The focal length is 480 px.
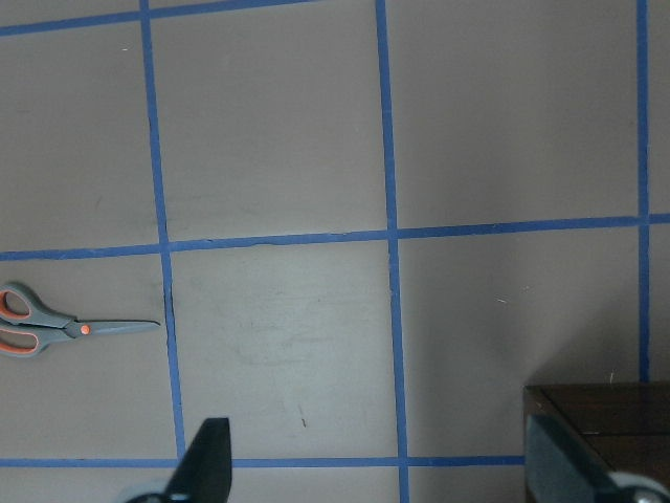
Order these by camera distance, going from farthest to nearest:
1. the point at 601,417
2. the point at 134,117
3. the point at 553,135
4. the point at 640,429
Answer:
the point at 134,117
the point at 553,135
the point at 601,417
the point at 640,429

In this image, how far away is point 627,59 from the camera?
0.46m

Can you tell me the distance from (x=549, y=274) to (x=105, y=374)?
48.3cm

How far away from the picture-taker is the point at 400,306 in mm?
497

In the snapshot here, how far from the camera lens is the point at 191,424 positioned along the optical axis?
0.53 m

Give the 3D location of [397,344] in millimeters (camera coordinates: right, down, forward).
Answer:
(59, 97, 500)

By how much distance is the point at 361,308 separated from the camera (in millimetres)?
500

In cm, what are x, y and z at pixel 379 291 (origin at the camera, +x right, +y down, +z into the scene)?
(4.1, 4.2, 49.7)

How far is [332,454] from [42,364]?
338 millimetres

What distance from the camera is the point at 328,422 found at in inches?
20.21

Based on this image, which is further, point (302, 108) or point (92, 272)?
point (92, 272)

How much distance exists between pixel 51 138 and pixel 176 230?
16.9cm

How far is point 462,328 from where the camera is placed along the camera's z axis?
0.49 m

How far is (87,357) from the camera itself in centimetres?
53.5

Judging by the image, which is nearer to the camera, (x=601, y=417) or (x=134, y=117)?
(x=601, y=417)

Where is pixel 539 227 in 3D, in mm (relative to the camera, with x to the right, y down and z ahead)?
(197, -22, 477)

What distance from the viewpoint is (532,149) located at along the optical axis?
0.47 metres

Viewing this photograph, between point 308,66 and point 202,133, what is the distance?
5.07 inches

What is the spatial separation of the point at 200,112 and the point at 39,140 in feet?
0.60

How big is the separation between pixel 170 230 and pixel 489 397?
375mm

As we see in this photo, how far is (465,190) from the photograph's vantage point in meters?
0.48

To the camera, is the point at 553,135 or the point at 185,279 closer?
the point at 553,135

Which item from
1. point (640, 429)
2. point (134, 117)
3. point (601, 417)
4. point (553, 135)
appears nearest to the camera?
point (640, 429)
